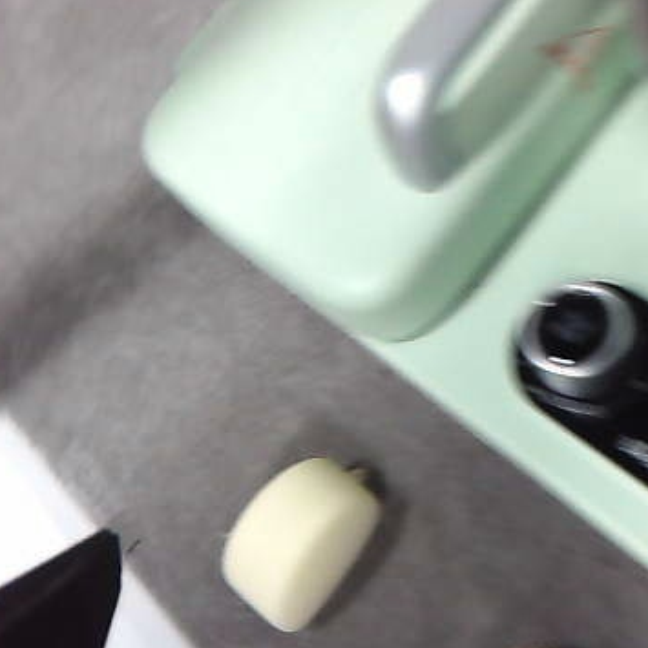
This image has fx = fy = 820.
Tell me the distance from the viewpoint to the smooth oblong bun located at (x=298, y=543). (Unit: m) Return JSON.

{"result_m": 0.305}

Would you need to slide right to line up with the smooth oblong bun located at (x=298, y=543)? Return JSON.

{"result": false}

